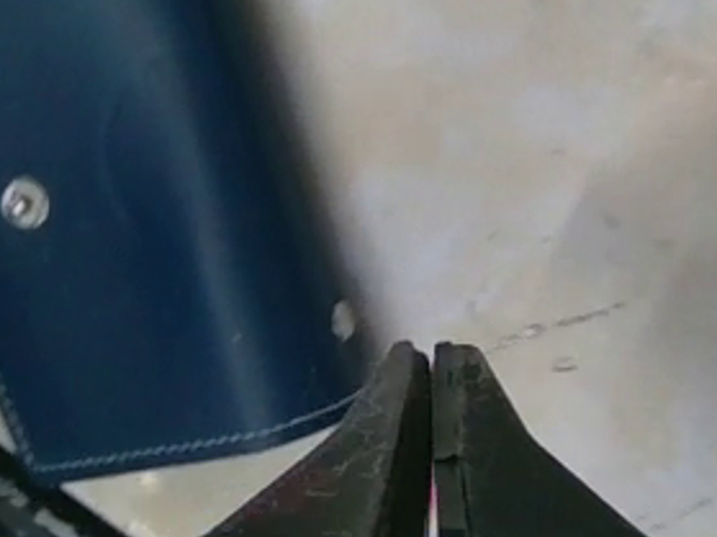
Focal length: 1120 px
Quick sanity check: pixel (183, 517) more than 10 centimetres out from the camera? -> Yes.
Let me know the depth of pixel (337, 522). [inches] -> 3.4 inches.
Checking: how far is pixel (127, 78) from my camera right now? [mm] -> 185 millimetres.
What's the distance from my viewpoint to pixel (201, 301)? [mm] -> 190 millimetres.
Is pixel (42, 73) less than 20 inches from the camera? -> Yes.
